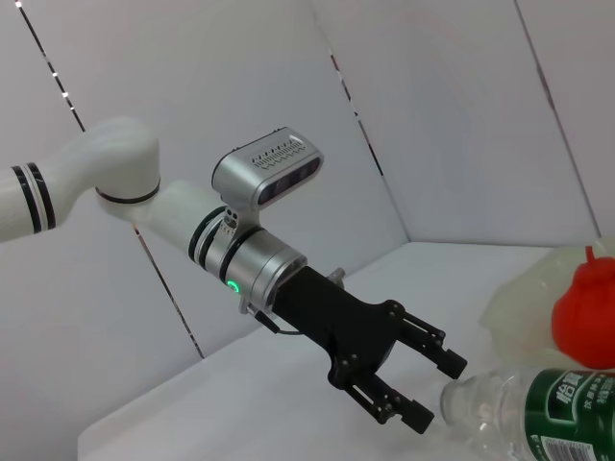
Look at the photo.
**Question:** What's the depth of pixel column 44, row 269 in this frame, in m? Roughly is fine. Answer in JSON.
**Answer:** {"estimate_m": 0.83}

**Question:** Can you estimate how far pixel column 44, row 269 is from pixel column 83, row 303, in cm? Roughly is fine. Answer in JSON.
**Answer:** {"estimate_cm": 7}

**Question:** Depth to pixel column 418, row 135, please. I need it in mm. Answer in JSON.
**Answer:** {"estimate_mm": 846}

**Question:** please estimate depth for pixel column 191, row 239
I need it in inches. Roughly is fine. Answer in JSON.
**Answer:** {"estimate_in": 19}

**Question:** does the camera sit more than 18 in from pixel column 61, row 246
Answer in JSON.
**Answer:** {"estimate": true}

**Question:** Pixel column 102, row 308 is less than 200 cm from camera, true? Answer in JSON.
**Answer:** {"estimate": true}

